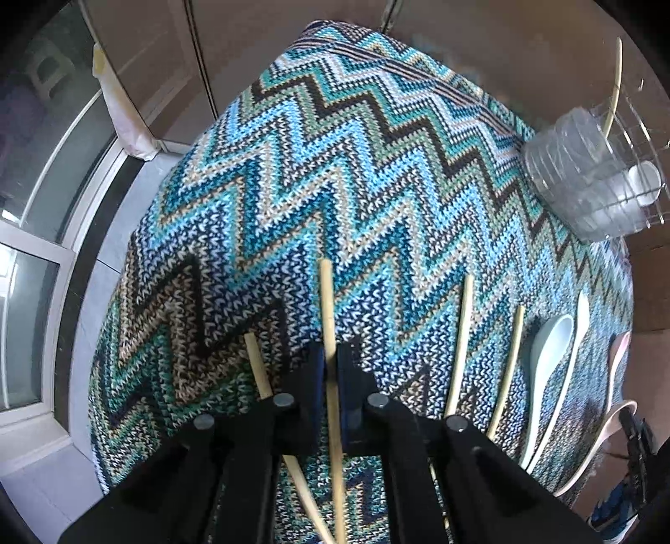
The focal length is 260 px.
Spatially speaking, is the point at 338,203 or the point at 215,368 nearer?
the point at 215,368

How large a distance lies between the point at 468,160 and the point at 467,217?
4.9 cm

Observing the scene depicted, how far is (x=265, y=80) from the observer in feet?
0.447

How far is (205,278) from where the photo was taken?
104mm

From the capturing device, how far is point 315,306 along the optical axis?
0.395 feet

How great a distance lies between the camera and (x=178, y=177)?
0.105 m

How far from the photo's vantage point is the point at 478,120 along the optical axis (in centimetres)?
16.3

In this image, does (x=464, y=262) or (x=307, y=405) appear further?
(x=464, y=262)

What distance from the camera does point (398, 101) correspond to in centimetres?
14.9

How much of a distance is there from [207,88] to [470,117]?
1.334 feet

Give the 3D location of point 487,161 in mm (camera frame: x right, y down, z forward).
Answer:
(120, -93, 155)

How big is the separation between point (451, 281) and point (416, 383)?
6.0 cm

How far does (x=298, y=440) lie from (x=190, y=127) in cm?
61.4

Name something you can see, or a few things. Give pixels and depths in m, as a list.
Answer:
- wooden chopstick (328, 310): 0.119 m
- zigzag cloth (335, 168): 0.132 m

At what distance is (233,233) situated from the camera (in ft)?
0.368

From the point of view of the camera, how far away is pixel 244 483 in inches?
1.75

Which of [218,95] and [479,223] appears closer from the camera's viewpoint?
[479,223]

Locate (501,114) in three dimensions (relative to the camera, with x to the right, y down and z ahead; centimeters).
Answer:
(17.4, -17.1, 17.8)
